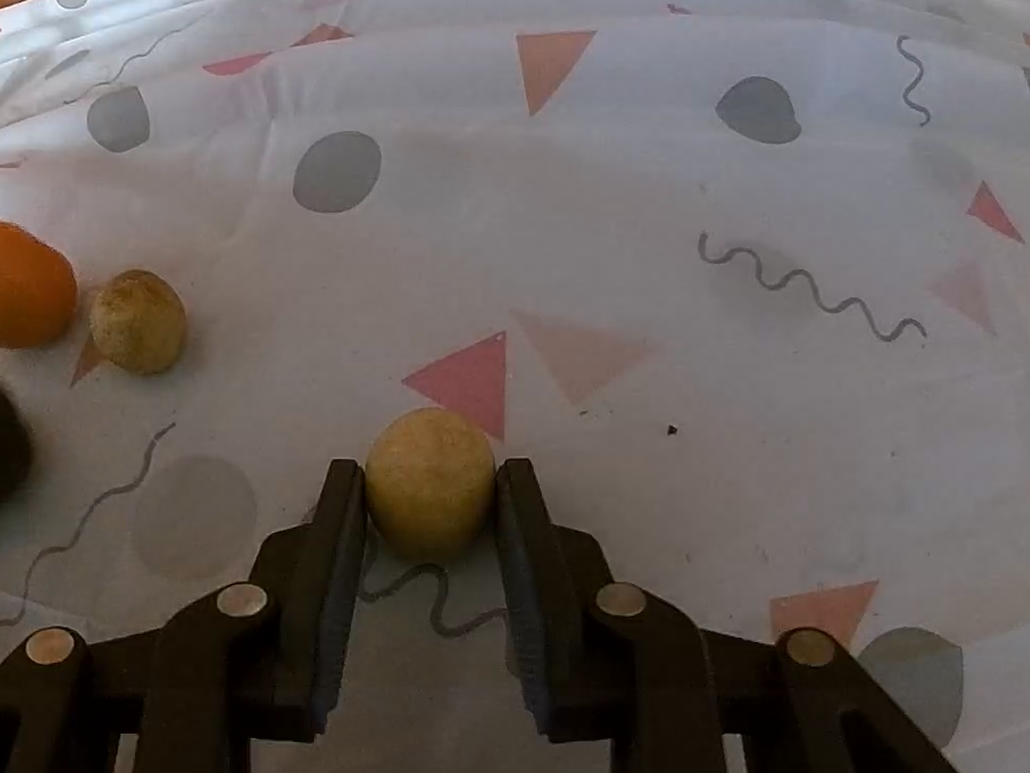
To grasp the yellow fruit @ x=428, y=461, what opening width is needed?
It measures about 23 millimeters.
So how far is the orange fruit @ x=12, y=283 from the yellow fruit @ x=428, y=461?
They're about 123 millimeters apart.
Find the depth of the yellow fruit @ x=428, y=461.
Approximately 110 millimeters.
